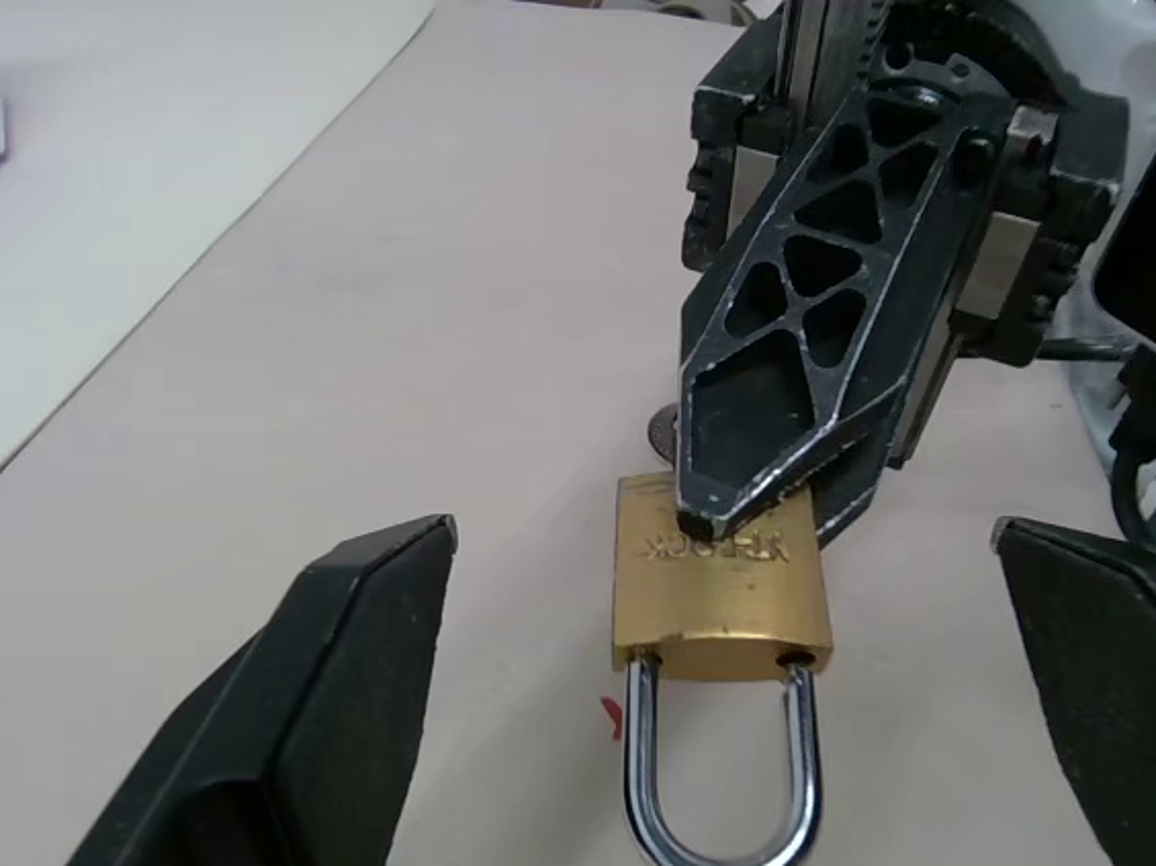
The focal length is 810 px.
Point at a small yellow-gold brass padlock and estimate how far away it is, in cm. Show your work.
Pixel: (733, 604)
Edges: (617, 575), (823, 581)
Apparent span = sqrt((823 - 617)**2 + (581 - 575)**2) = 206 px
Physical span ~ 2.3 cm
Distance = focal length * physical span / apparent span = 810 * 2.3 / 206 = 9.0 cm
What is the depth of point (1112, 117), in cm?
11.6
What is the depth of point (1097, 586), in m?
0.080
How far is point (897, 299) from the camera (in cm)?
9.7
